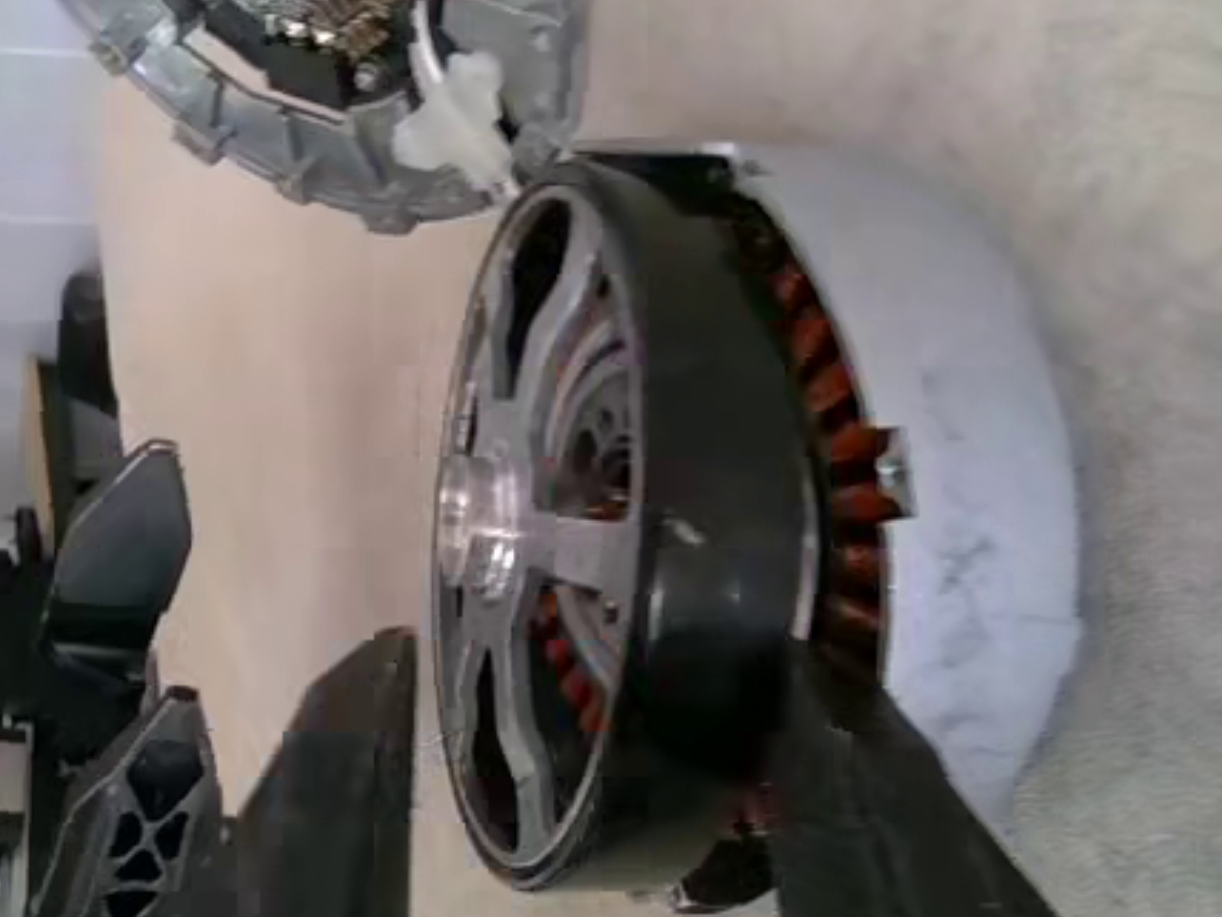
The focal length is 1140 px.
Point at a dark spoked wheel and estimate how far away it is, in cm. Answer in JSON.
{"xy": [632, 747], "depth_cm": 9.1}
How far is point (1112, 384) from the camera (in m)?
0.105
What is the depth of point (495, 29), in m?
0.129
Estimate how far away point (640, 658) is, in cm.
8.8
